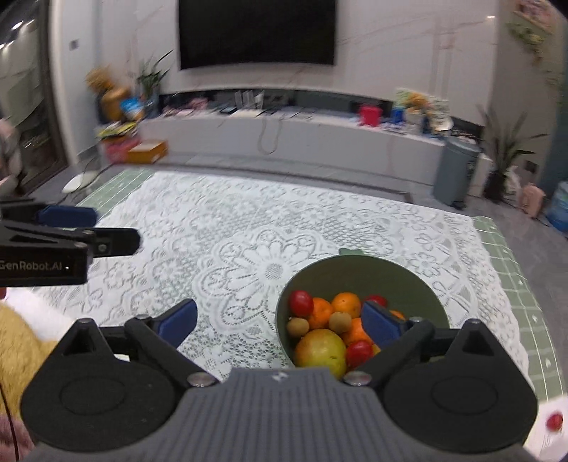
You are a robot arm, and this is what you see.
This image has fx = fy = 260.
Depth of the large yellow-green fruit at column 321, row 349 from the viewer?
~25.2 cm
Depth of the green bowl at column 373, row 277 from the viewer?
~33.6 cm
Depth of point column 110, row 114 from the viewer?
~188.0 cm
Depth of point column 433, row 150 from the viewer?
~147.4 cm
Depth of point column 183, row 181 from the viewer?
~68.1 cm
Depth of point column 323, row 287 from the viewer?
~33.8 cm
